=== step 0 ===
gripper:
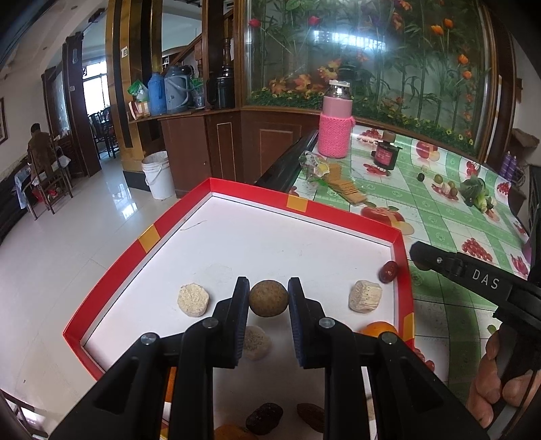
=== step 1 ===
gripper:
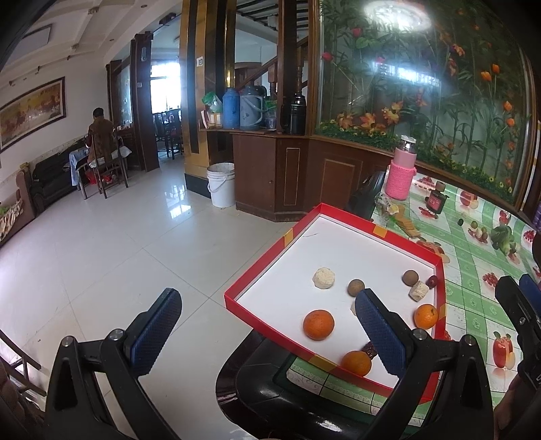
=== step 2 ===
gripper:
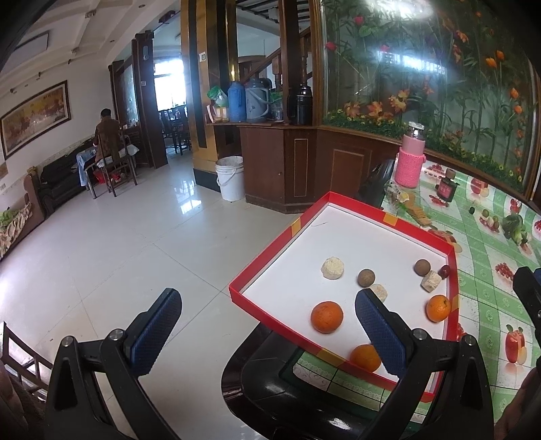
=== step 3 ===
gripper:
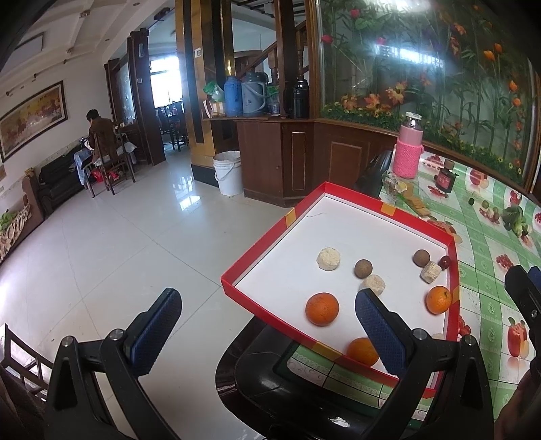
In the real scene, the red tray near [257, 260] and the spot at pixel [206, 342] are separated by 861 millimetres, point to point.
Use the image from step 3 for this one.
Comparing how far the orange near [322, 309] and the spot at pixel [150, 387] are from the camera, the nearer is the orange near [322, 309].
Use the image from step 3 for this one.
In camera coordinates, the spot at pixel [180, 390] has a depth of 668 millimetres.
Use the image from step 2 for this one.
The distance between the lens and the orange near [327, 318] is 178 millimetres.
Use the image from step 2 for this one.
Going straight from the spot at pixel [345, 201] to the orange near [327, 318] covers 240 millimetres.
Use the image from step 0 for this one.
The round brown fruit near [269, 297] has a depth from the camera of 107 millimetres.
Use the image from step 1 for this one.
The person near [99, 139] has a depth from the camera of 1841 millimetres.
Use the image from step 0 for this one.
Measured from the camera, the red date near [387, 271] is 185 millimetres away.
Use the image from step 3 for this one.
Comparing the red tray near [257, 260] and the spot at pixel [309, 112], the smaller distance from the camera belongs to the red tray near [257, 260].
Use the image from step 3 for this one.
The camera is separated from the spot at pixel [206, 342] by 878 millimetres.
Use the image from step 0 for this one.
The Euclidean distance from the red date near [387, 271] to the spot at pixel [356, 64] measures 1324 millimetres.
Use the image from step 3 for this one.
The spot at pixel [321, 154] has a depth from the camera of 1456 millimetres.
